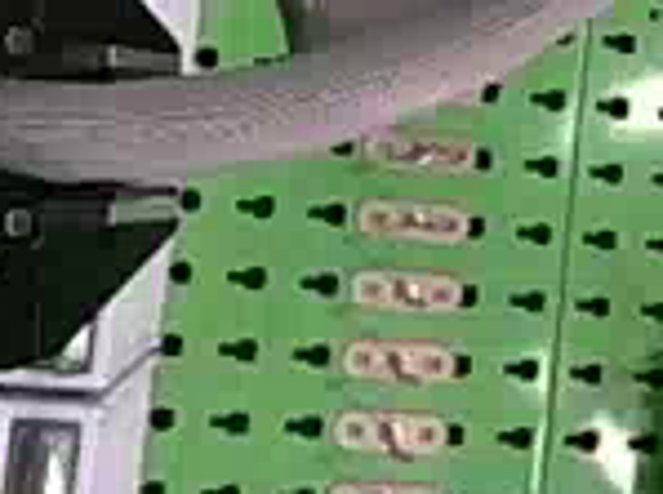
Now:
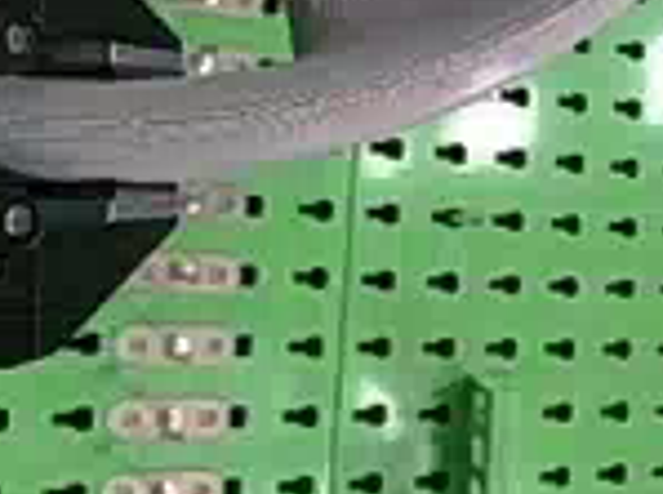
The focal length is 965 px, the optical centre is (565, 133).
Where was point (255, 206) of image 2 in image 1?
[484, 160]
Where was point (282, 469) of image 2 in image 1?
[502, 419]
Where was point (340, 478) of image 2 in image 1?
[557, 433]
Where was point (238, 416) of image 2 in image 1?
[462, 364]
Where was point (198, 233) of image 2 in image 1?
[428, 183]
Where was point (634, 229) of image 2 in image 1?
out of view
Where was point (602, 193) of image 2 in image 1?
out of view
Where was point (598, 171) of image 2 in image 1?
out of view
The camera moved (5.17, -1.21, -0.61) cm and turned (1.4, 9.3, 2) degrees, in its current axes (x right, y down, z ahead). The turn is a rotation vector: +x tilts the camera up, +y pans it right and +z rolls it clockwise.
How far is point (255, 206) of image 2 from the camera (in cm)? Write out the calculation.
Match in image 1: (484, 160)
Lens distortion: small
With the camera's turn undone = (484, 160) rotated by (-1.4, -9.3, -2) degrees = (324, 190)
Shift in x = 324 - 255 = 69 px
Pixels from centre = 324 - 565 = -241 px
Depth = (focal length · move right - pixels from centre · move ahead) / shift = (965 · 5.17 - (-241) · (-0.61)) / 69 = (4989.05 - 147.01) / 69 = 4842.04 / 69 = 70.2 cm
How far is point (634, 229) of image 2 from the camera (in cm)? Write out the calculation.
Match in image 1: out of view, so can't triangulate
Estimated depth ≈ 79.6 cm
